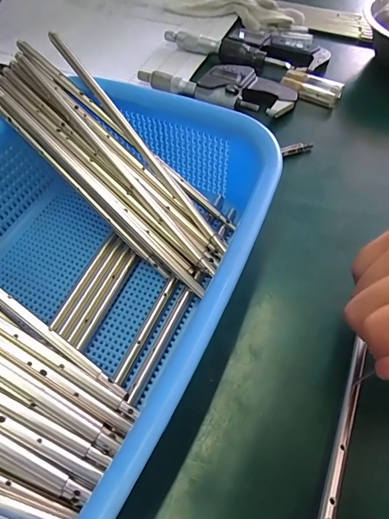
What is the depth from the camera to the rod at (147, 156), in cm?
26.7
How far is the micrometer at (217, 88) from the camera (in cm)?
37.1
